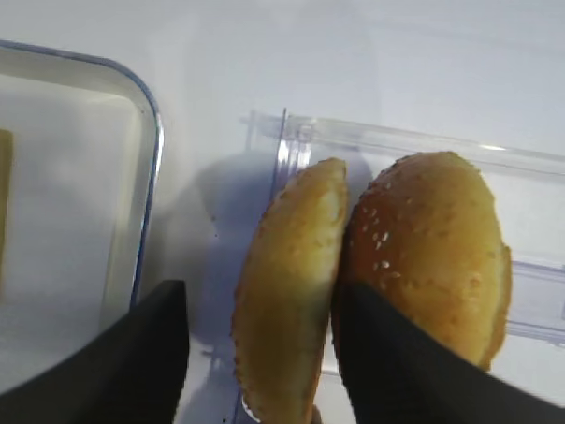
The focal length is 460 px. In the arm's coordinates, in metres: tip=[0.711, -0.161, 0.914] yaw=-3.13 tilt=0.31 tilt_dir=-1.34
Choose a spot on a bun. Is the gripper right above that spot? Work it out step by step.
Bun: pixel (282, 294)
Spot straight below the gripper: (267, 300)
Gap right in the image: about 0.005 m
Gap up in the image: about 0.002 m
Image right, in the arm's axes = (cos(yaw), sin(yaw)) = (cos(-3.13), sin(-3.13)) = (-1.000, -0.012)
Image up, in the arm's axes = (-sin(yaw), cos(yaw)) = (0.012, -1.000)
Move = gap right * image right + gap up * image up = 0.005 * (-1.000, -0.012) + 0.002 * (0.012, -1.000) = (-0.005, -0.002) m
New position = tip + move = (0.711, -0.161) + (-0.005, -0.002) = (0.706, -0.163) m
Length of the move = sqrt((-0.005)^2 + (-0.002)^2) = 0.005 m
Lined up (within 0.02 m)? 0.005 < 0.02, so yes
